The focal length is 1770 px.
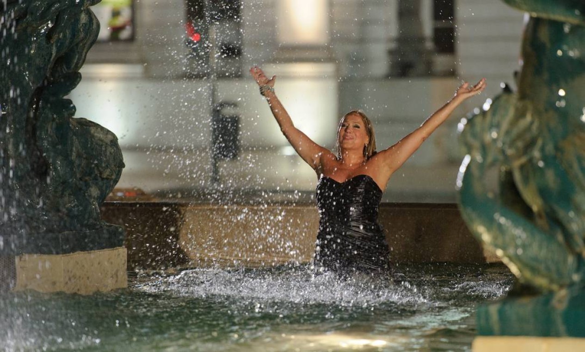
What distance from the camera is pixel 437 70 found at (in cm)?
3419

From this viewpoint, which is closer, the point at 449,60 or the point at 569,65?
the point at 569,65

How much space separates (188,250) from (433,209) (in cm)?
201

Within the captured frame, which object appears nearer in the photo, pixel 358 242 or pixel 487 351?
pixel 487 351

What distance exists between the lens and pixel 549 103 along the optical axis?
5051 mm

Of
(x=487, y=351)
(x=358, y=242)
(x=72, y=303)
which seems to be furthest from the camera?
(x=358, y=242)

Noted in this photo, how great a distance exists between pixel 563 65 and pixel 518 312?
0.72 meters

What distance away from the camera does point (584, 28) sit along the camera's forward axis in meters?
5.05

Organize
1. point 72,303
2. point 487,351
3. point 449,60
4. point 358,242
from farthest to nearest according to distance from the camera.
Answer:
point 449,60, point 358,242, point 72,303, point 487,351

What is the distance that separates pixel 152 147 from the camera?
120 ft

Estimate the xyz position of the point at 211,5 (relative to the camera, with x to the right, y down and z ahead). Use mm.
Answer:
(-1712, -3605, 37406)

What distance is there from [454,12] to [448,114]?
79.2 feet

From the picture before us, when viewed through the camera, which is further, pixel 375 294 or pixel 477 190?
pixel 375 294

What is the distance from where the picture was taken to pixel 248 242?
13.5 m

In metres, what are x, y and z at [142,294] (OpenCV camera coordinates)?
(-0.85, 0.68, 10.09)

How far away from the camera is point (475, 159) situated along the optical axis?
5.03m

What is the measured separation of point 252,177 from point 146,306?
25.2 meters

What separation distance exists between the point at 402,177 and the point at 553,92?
27.9 meters

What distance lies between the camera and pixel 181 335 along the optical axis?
7.28 meters

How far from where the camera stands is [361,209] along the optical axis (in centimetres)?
1157

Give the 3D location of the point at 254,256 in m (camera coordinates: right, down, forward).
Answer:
(-0.30, 0.62, 13.61)

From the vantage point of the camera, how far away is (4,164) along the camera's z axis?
979cm

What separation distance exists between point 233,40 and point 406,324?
2845cm
